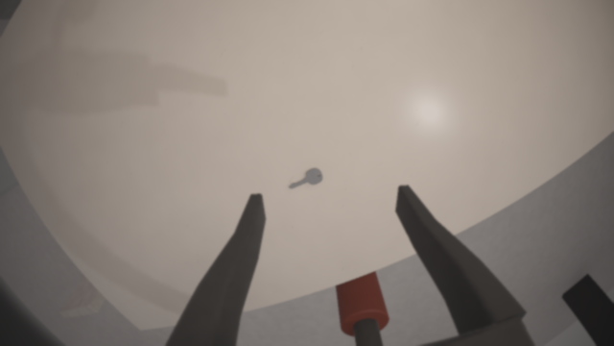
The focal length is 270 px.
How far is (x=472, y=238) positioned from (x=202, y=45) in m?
1.61

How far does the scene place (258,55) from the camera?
0.27 metres

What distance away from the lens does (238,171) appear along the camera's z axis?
320 millimetres

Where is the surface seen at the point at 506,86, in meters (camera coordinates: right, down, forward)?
(0.262, -0.113, 0.275)

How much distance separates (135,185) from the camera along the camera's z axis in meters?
0.33

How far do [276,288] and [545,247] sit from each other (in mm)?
2153

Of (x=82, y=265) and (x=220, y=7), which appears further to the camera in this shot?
(x=82, y=265)

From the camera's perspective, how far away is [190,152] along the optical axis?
1.014ft

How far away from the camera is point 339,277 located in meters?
0.39

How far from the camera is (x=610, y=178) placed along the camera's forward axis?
1.20m

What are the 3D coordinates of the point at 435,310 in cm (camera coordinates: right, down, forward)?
(91.1, 97.9, 159.6)

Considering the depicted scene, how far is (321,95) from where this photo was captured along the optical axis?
0.935 ft

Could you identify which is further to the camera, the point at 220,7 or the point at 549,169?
the point at 549,169

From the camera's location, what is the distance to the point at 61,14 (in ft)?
0.72

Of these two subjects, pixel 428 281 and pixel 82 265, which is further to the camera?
pixel 428 281

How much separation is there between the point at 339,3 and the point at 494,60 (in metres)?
0.21

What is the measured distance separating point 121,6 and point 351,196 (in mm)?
381
